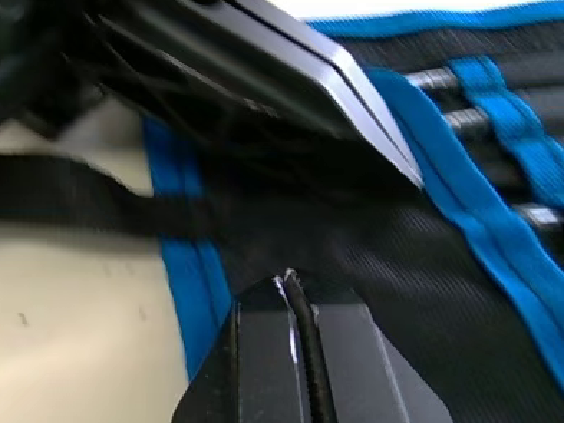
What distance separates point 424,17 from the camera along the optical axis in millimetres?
175

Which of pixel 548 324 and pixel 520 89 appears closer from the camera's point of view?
pixel 548 324

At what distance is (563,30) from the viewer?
178 mm

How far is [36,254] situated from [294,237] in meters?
0.054

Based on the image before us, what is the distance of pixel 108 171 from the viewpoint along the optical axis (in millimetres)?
126

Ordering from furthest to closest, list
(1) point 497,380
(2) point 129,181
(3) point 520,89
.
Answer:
(3) point 520,89 > (2) point 129,181 > (1) point 497,380

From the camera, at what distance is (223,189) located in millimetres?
126

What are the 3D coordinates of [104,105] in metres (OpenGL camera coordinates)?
(-0.044, 0.026, -0.138)

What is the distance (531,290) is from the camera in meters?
0.113

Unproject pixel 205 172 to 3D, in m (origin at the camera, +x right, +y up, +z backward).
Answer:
(-0.018, 0.009, -0.129)

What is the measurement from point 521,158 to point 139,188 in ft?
0.295

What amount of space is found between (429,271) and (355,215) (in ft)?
0.064

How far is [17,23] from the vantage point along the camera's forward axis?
0.101 metres

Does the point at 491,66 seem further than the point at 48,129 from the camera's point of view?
Yes

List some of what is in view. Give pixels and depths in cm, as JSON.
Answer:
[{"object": "black strap", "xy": [45, 189], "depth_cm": 11.4}]

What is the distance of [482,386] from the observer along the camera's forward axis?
10.0 cm

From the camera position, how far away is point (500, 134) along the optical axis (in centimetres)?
14.4

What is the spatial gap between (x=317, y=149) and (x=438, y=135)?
39 millimetres
